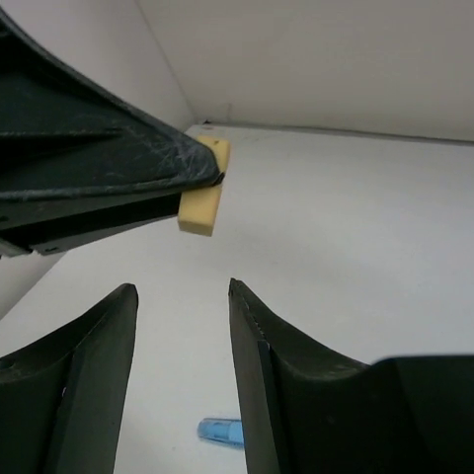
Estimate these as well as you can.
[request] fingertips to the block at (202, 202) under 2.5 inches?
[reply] yes
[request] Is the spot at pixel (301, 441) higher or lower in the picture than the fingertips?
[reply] lower
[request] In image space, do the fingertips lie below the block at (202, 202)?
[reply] yes
